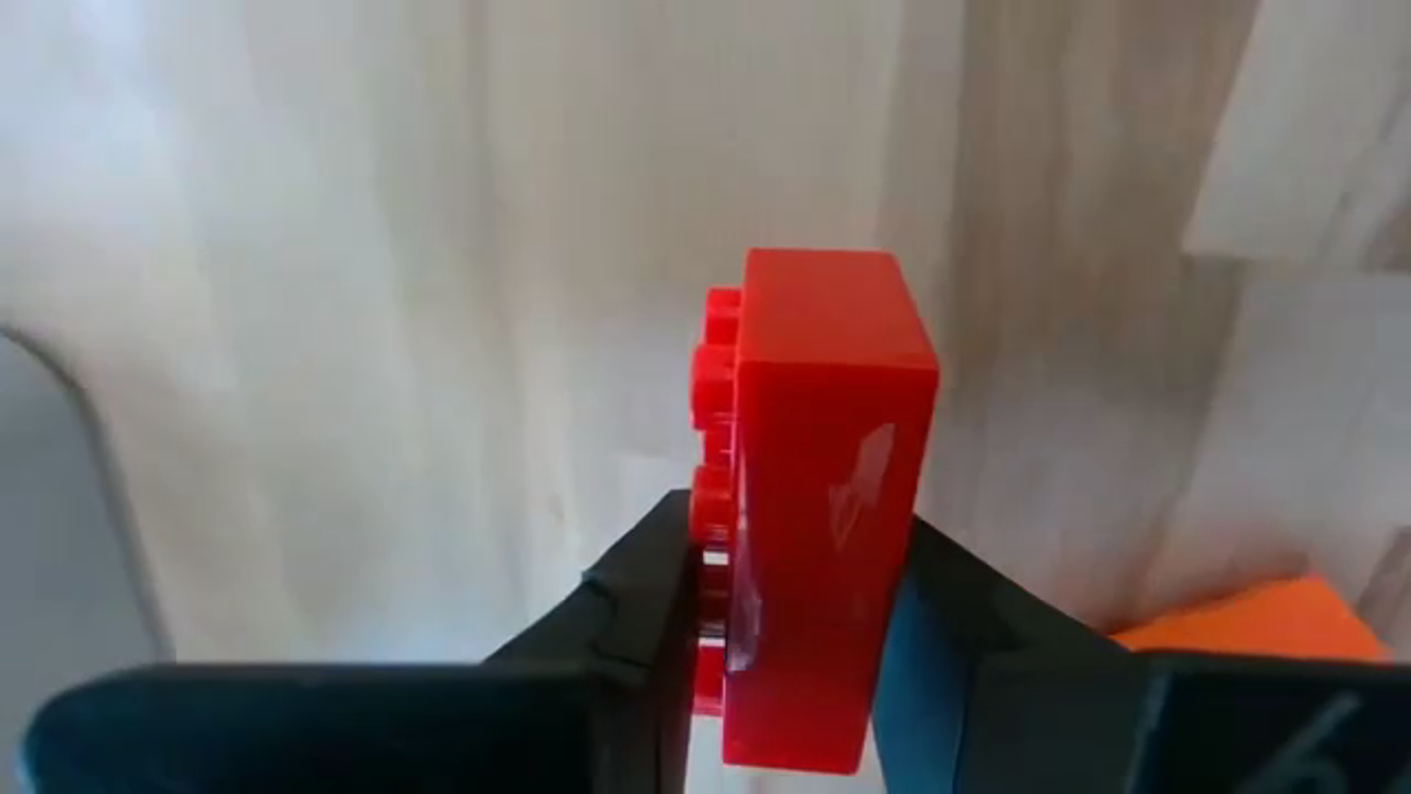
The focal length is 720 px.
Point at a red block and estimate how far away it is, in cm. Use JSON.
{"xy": [834, 382], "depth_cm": 6.8}
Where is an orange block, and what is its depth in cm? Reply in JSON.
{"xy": [1286, 618], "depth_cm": 11.7}
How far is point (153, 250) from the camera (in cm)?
15.0
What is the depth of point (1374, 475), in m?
0.11
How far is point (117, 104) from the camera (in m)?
0.14
